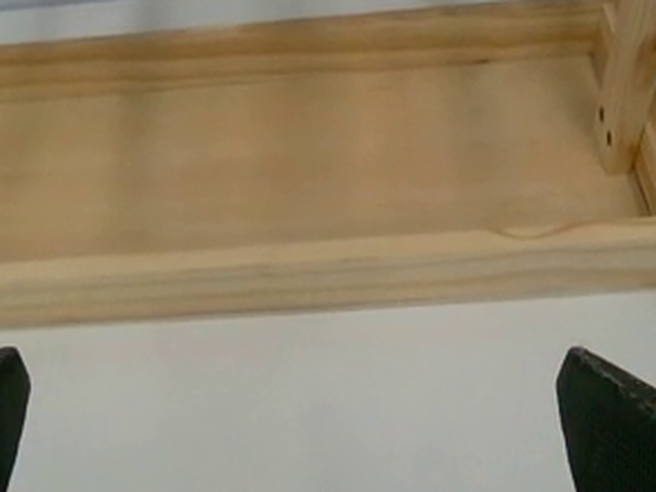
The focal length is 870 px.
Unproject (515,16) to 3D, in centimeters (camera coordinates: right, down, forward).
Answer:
(14.0, -17.2, 64.8)

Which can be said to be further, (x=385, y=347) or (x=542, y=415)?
(x=385, y=347)

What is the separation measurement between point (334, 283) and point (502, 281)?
0.10 m

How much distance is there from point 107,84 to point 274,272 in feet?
0.86

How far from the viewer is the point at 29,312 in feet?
1.78

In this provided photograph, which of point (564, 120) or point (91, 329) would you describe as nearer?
point (91, 329)

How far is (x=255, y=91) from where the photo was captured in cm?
68.0

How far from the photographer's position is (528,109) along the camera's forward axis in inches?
25.27

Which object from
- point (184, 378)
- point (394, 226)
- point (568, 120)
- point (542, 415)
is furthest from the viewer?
point (568, 120)

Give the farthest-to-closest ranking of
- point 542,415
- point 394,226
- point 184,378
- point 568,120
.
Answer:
point 568,120 → point 394,226 → point 184,378 → point 542,415

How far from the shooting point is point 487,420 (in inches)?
19.35

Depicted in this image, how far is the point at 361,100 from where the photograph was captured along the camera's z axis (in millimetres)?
664

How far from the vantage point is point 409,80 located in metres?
0.67

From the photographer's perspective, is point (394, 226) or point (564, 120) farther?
point (564, 120)

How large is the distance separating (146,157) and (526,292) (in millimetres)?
294

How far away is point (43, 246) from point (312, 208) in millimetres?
189

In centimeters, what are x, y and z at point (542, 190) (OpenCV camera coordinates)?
(14.5, -3.8, 59.1)

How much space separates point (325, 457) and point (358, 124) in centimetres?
26.6

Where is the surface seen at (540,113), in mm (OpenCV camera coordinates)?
(156, -97, 639)

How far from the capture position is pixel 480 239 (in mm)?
512

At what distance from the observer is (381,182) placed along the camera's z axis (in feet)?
2.00

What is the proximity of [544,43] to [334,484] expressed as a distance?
15.01 inches

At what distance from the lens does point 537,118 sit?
2.088 feet
